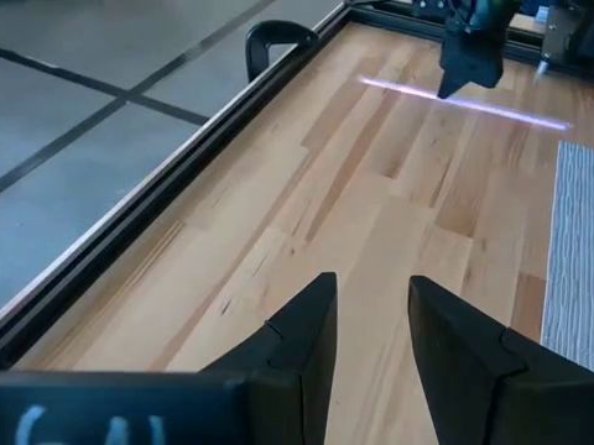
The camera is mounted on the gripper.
The black frame rail, left of the hand or right of it?
left
If the gripper moves 5 centimetres in the direction it points, is it still short of the black frame rail, or not? (yes/no)
yes
